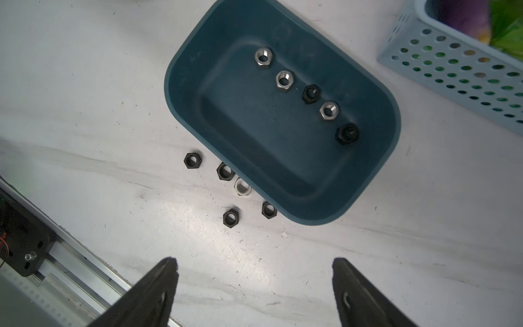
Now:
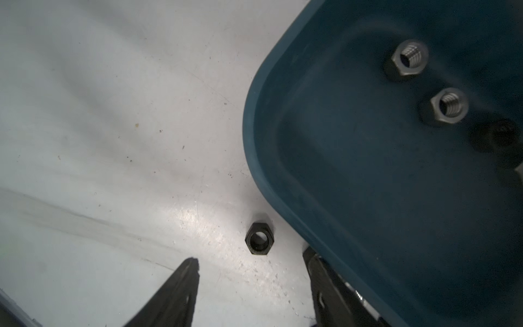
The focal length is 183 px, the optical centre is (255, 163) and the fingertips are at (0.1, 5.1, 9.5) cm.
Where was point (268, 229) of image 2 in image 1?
[198, 156]
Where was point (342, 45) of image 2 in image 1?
[233, 52]
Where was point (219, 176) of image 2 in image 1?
[171, 129]
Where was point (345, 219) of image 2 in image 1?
[240, 147]
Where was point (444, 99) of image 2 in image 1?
[280, 76]
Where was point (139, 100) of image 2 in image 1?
[123, 88]
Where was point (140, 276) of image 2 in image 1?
[126, 192]
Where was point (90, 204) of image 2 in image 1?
[95, 151]
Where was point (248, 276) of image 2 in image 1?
[189, 186]
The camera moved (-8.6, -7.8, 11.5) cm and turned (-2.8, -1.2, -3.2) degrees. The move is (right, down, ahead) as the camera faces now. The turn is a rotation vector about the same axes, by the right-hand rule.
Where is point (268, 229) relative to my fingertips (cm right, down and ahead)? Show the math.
Match in image 1: (198, 156)
Lens distortion: small
Without the rotation = (198, 156) rotated by (2.8, 1.2, 3.2) degrees = (203, 144)
Disparity in y = 144 - 229 = -85 px
Pixels from centre = 144 - 163 = -19 px
Depth = (focal length * move down - pixels from centre * move ahead) / disparity = (183 * (-7.8) - (-19) * 11.5) / (-85) = (-1427.4 - (-218.5)) / (-85) = -1208.9 / (-85) = 14.2 cm
Right of the camera: about 1.0 cm
Down from the camera: about 4.8 cm
From the fingertips = (right, down, depth) - fingertips = (1.0, 4.8, 14.2) - (0.1, 5.1, 9.5) = (0.9, -0.3, 4.7) cm
Between the fingers? no
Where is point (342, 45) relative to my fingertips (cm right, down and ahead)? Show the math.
Match in image 1: (233, 52)
Lens distortion: small
Without the rotation = (233, 52) rotated by (2.8, 1.2, 3.2) degrees = (243, 39)
Disparity in x = 243 - 342 = -99 px
Pixels from centre = 243 - 255 = -12 px
Depth = (focal length * move right - pixels from centre * move ahead) / disparity = (183 * (-8.6) - (-12) * 11.5) / (-99) = (-1573.8 - (-138)) / (-99) = -1435.8 / (-99) = 14.5 cm
Right of the camera: about 6.9 cm
Down from the camera: about -8.8 cm
From the fingertips = (right, down, depth) - fingertips = (6.9, -8.8, 14.5) - (0.1, 5.1, 9.5) = (6.8, -13.9, 5.0) cm
Between the fingers? no
